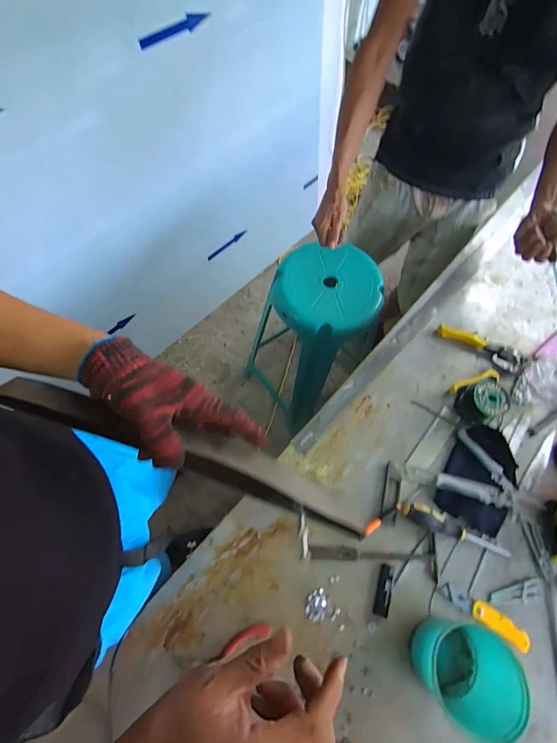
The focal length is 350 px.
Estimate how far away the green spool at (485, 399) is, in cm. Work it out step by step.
Edges: (453, 402), (510, 402)
Real span across the line of sight: about 11.2 cm
Apparent span = 510 - 453 = 57 px
Depth = focal length * real span / apparent span = 350 * 11.2 / 57 = 68.8 cm
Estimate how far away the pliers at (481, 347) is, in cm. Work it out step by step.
Edges: (439, 324), (523, 370)
Real span across the line of sight: about 20.6 cm
Apparent span = sqrt((523 - 439)^2 + (370 - 324)^2) = 96 px
Depth = focal length * real span / apparent span = 350 * 20.6 / 96 = 75.1 cm
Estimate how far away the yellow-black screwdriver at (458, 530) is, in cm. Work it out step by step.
Edges: (398, 505), (510, 555)
Real span across the line of sight: about 21.5 cm
Apparent span = sqrt((510 - 398)^2 + (555 - 505)^2) = 123 px
Depth = focal length * real span / apparent span = 350 * 21.5 / 123 = 61.2 cm
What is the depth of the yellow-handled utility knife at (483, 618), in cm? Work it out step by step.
Edges: (441, 584), (530, 647)
Real span across the line of sight: about 17.7 cm
Apparent span = sqrt((530 - 441)^2 + (647 - 584)^2) = 109 px
Depth = focal length * real span / apparent span = 350 * 17.7 / 109 = 56.8 cm
